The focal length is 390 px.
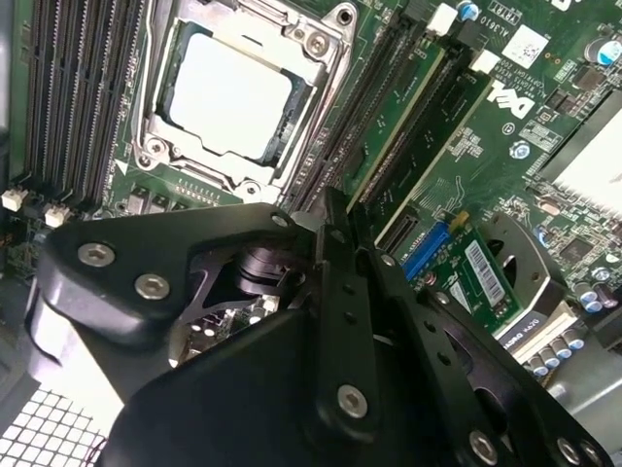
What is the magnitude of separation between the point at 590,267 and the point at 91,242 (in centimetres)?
22.7

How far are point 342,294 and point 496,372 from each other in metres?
0.045

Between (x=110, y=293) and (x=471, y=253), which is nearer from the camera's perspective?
(x=110, y=293)

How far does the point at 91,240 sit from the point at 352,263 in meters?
0.068

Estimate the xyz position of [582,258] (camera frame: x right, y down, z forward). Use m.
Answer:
(0.140, 0.014, 0.196)

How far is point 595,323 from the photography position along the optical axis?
0.677 ft

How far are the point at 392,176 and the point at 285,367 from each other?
0.118 metres

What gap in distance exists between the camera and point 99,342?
6.6cm

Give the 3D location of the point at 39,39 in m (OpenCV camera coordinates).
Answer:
(-0.109, -0.077, 0.153)

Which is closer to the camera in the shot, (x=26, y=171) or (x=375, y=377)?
(x=375, y=377)

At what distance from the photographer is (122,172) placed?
0.611 feet

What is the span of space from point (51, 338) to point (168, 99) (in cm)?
11.7

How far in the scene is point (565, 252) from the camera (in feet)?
0.635

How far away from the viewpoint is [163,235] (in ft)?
0.275

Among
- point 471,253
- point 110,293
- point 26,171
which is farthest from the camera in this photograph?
point 26,171

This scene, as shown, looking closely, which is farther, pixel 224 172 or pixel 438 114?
pixel 224 172

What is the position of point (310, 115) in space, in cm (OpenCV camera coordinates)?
(0.0, -4.9, 16.2)

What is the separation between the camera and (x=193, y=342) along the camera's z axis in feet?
0.769

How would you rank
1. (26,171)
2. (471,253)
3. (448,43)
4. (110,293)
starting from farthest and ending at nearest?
(26,171) > (471,253) > (448,43) > (110,293)

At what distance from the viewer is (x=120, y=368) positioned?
0.065 meters

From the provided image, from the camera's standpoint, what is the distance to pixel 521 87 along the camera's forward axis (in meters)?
0.154

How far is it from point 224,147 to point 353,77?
0.062 metres

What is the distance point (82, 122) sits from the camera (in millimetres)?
171
